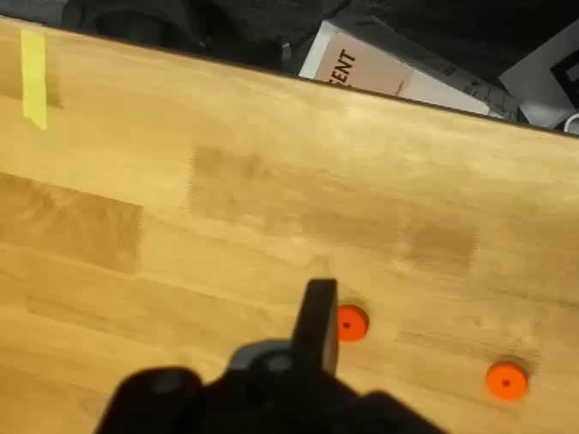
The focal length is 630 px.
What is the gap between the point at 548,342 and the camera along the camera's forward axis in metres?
0.54

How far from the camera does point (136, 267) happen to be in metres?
0.66

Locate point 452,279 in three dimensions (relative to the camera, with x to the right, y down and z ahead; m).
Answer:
(0.147, 0.056, 0.552)

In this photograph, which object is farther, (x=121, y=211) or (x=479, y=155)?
(x=121, y=211)

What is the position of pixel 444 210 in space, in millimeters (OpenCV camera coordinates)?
(135, -6, 535)

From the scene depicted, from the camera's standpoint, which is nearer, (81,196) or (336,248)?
(336,248)

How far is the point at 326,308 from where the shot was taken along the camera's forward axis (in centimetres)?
13.8

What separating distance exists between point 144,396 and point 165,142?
1.702 ft

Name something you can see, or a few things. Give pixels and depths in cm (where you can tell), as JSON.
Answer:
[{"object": "orange ring", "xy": [507, 392]}, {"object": "wooden tabletop", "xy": [92, 328], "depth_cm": 70.8}, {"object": "redder ring", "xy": [352, 334]}]

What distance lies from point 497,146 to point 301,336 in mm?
420

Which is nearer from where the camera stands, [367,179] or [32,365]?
[367,179]

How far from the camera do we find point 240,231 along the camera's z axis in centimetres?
61.0

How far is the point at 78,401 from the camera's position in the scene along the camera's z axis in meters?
0.75

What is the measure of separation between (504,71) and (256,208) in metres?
0.85

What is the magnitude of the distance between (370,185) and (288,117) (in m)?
0.09

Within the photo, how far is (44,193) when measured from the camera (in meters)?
0.67

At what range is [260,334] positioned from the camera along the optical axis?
2.096 feet

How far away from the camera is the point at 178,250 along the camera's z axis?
0.64 meters
